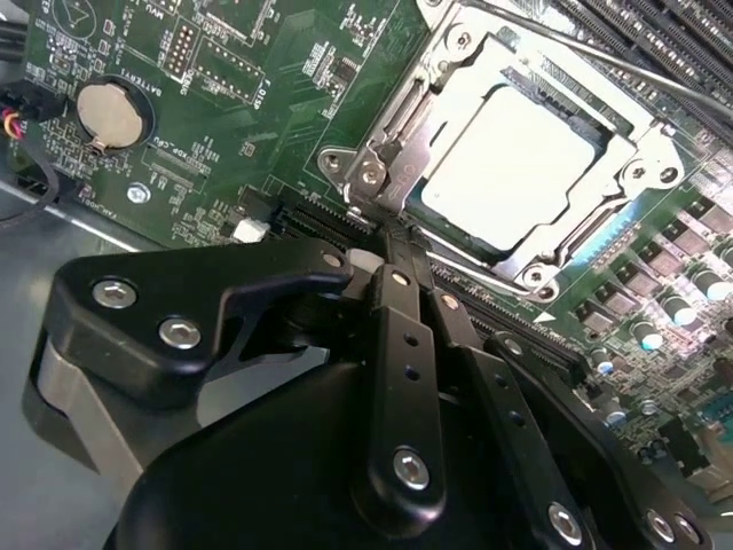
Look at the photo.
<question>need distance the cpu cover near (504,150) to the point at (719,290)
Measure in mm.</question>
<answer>Approx. 96 mm</answer>
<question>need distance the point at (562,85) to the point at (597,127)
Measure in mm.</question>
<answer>Approx. 17 mm</answer>
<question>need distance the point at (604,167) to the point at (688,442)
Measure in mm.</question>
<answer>Approx. 140 mm</answer>
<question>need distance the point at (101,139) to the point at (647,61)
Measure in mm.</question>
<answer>Approx. 165 mm</answer>
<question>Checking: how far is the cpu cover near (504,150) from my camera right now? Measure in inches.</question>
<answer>Approx. 5.4 in</answer>
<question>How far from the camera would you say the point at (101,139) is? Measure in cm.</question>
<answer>Approx. 14.3 cm</answer>
